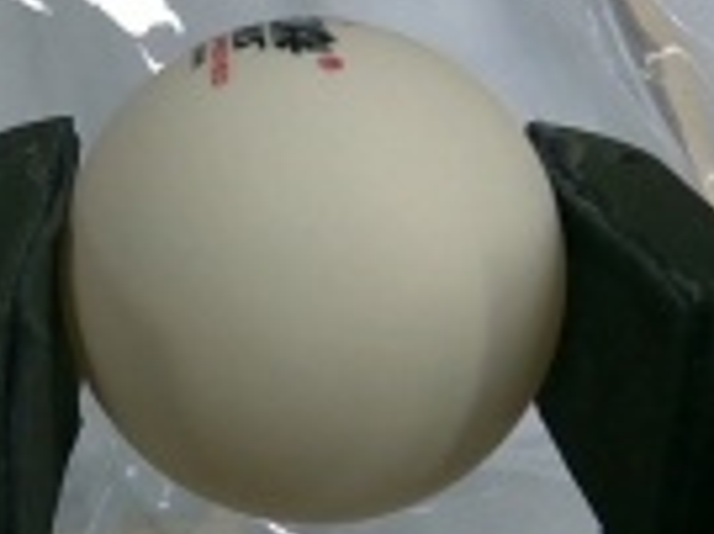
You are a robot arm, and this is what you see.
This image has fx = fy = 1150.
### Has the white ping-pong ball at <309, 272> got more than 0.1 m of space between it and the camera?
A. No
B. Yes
A.

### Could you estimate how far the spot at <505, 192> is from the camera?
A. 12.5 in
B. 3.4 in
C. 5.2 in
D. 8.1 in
B.

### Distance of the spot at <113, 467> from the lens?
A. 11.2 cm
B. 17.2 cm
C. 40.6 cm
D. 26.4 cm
D.

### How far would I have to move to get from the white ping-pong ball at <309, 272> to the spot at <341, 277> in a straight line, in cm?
0.2 cm

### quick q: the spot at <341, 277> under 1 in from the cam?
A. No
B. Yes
A.

